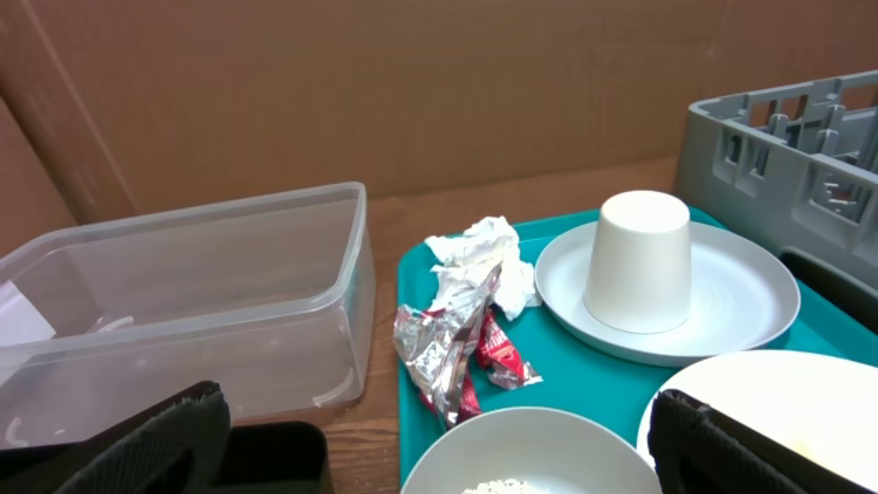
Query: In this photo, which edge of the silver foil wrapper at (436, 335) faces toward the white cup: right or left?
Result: right
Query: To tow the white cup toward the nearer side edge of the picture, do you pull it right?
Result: yes
